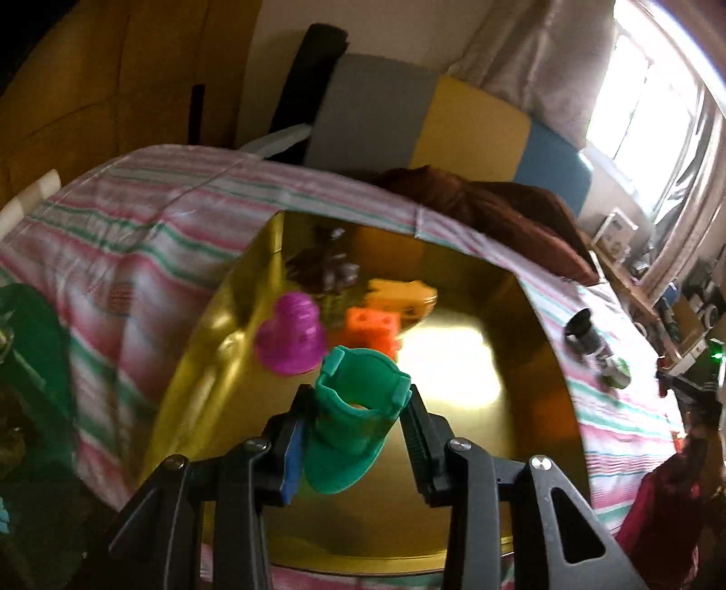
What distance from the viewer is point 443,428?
89 millimetres

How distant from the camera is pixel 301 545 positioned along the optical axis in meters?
0.12

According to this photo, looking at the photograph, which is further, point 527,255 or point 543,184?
point 543,184

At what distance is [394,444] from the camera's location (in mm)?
179

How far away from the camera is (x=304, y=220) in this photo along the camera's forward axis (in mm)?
267

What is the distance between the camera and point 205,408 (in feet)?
0.52

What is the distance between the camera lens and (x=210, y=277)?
9.62 inches

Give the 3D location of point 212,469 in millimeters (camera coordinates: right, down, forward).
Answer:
(-44, 46, 67)

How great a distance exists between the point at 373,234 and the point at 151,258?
23.2cm

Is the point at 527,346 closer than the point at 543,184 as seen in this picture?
Yes

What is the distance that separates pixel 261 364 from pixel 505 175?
1043mm

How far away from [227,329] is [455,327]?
8.37 inches

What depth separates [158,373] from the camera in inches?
6.51

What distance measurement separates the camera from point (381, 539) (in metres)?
0.13

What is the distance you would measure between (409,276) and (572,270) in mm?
438

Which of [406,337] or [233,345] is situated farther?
[406,337]

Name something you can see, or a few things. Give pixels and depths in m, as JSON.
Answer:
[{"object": "orange block", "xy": [372, 327], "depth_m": 0.213}, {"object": "shiny gold tray", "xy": [521, 435], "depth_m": 0.202}]

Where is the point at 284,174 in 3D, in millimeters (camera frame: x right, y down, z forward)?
(-128, -254, 439)
